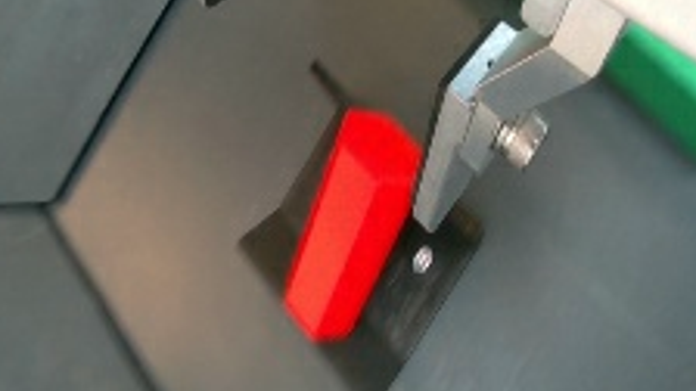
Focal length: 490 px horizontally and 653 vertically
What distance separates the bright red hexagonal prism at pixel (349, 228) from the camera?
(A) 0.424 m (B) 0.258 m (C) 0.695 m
(B)
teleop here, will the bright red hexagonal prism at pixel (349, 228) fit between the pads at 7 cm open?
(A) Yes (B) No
(A)
